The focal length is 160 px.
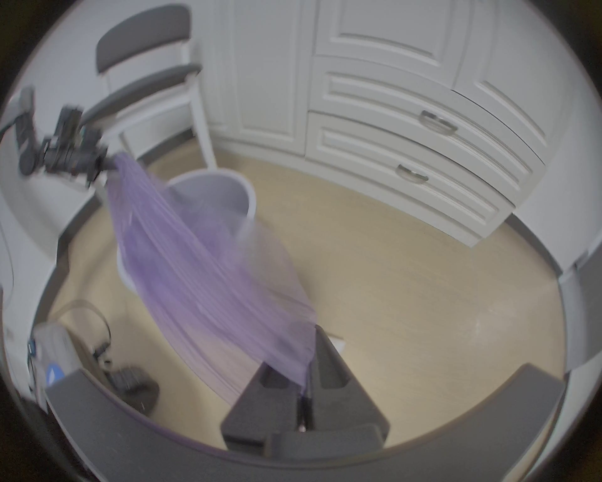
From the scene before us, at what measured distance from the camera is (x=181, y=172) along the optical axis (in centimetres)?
69.1

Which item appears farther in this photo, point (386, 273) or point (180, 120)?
point (180, 120)

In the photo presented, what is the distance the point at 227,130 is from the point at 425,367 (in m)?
1.17

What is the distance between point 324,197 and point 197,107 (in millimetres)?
491

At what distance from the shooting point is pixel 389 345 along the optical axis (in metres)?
0.31

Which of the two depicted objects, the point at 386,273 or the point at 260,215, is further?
the point at 260,215

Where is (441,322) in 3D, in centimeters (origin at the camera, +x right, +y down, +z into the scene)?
(38.9, 22.4, 33.2)

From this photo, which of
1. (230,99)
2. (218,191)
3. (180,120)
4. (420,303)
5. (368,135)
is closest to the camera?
(218,191)

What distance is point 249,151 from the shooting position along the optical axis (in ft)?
2.42

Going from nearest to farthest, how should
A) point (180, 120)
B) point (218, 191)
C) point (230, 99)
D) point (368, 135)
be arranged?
point (218, 191), point (368, 135), point (230, 99), point (180, 120)

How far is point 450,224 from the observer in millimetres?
482

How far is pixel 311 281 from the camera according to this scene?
400mm

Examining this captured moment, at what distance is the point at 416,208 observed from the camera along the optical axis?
528mm

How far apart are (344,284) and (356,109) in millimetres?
508

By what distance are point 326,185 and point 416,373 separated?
678 mm

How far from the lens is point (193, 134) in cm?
94.5

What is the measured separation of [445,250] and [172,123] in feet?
5.47

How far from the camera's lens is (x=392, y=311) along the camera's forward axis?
35.8cm

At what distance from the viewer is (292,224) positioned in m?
0.51

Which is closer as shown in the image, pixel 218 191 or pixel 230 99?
pixel 218 191

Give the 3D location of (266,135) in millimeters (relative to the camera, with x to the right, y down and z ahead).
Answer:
(-149, -457, 619)

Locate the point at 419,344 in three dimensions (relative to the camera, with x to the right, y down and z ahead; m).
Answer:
(0.295, 0.255, 0.305)

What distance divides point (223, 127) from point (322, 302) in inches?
36.00
